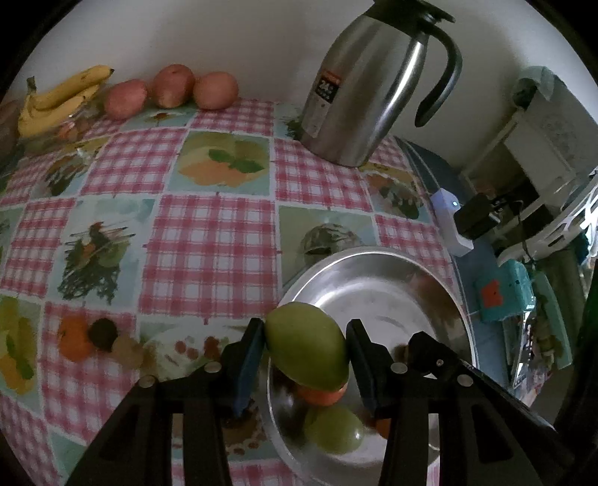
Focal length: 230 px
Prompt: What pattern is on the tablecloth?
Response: It has red and white checked squares alternating with pictures of fruit and other food.

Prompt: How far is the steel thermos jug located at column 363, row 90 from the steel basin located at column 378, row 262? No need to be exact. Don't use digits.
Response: Twenty centimetres

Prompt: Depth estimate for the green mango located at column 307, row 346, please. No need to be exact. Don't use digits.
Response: Ten centimetres

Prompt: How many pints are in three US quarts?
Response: There are six US pints in three US quarts.

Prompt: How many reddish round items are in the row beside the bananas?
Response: Three items

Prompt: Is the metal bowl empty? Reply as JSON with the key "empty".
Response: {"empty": false}

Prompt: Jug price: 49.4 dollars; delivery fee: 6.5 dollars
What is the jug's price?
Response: The jug's price is 49.4 dollars.

